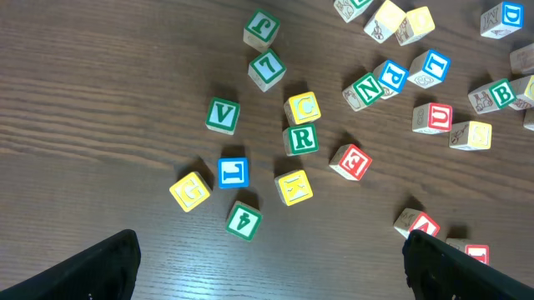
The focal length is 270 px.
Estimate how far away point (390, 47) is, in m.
0.343
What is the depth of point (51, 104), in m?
0.288
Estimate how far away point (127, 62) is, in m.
0.301
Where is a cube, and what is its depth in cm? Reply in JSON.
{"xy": [189, 190], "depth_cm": 27.1}
